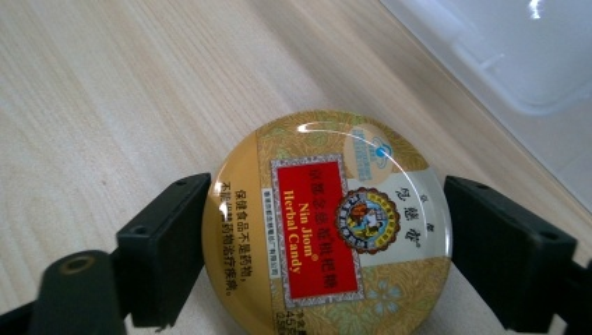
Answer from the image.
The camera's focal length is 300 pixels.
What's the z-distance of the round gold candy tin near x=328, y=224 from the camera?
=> 3.3in.
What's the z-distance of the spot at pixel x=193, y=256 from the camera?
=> 3.0in.
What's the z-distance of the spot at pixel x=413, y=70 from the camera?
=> 4.9in.
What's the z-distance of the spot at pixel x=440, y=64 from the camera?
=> 4.9in.
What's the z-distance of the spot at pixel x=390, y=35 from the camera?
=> 5.1in.
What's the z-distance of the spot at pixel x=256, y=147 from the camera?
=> 3.5in.
